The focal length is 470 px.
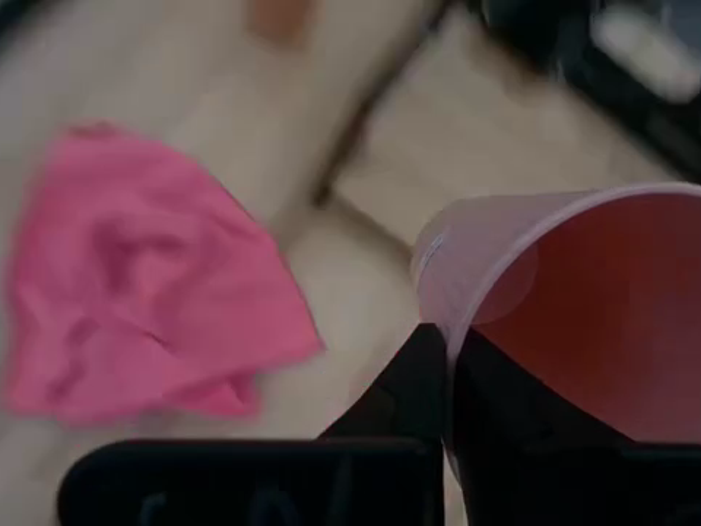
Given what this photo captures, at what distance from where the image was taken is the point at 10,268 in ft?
1.18

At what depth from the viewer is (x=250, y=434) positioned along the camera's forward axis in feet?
1.25

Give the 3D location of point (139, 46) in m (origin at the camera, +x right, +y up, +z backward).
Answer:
(-0.180, 0.187, -0.427)

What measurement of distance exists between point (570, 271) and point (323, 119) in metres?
0.35

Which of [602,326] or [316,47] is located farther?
[316,47]

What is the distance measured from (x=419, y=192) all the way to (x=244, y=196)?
0.15 m

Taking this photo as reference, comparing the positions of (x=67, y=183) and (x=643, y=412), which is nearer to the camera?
(x=643, y=412)

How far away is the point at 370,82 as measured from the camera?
1.580 feet

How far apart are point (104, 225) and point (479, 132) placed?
0.33 metres

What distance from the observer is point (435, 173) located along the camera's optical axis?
43.0 cm

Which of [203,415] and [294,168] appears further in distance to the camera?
[294,168]

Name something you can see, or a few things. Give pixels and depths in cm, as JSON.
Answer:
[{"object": "cloth", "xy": [133, 284], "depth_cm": 36.1}]

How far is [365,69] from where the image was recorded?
19.06 inches

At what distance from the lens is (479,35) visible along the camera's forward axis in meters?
0.53

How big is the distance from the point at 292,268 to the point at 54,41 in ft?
0.87

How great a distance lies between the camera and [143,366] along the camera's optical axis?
1.134 ft

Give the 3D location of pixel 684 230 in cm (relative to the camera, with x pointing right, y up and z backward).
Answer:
(8.4, 0.8, -11.1)

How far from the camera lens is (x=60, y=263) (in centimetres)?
35.6
